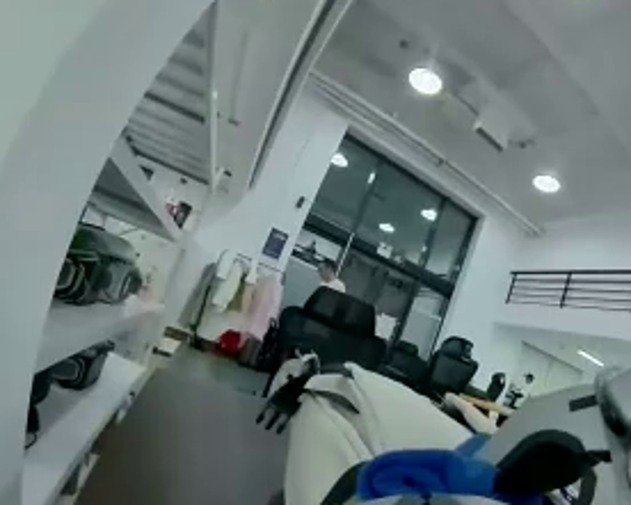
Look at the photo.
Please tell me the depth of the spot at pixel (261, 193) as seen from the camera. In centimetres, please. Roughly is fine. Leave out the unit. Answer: 581
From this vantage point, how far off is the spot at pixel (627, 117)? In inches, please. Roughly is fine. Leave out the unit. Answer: 158
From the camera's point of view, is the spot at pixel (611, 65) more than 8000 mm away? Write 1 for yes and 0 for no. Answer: 0
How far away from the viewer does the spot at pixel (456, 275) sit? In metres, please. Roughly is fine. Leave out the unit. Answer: 6.76
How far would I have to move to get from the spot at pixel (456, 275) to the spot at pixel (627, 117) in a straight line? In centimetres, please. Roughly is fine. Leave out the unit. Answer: 438
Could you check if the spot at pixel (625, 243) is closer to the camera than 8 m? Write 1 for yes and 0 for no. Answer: 1
